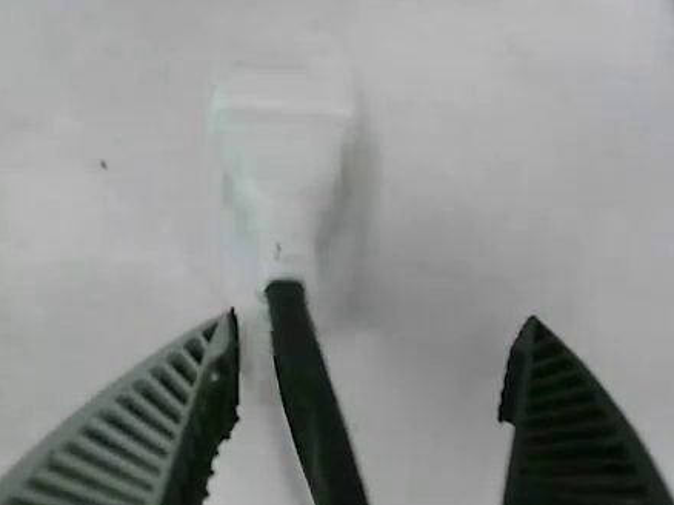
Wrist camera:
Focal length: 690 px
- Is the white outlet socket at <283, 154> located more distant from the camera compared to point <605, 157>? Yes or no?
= no
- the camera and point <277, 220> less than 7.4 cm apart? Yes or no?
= no
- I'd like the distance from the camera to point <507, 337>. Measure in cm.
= 19.4
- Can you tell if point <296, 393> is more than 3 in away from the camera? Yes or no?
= yes
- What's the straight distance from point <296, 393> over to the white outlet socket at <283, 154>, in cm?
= 5.9
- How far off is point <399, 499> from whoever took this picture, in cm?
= 22.0
